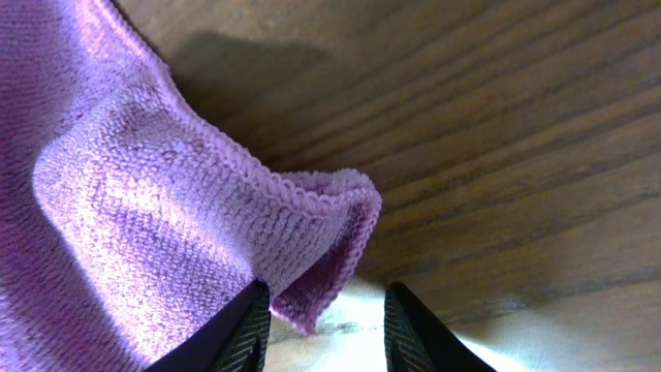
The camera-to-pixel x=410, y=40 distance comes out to 9 centimeters.
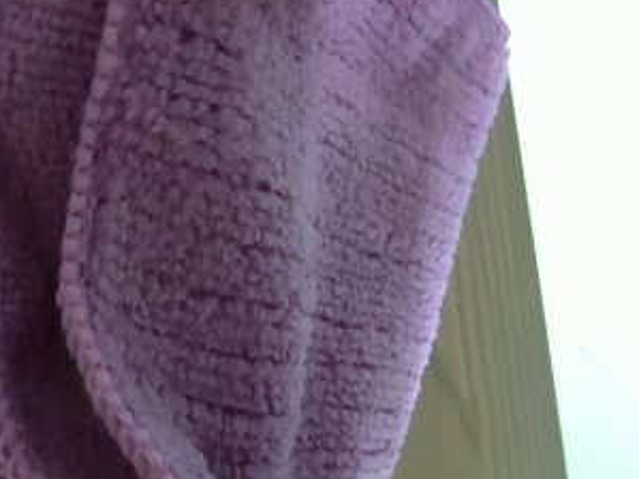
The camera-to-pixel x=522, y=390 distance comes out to 33 centimeters.
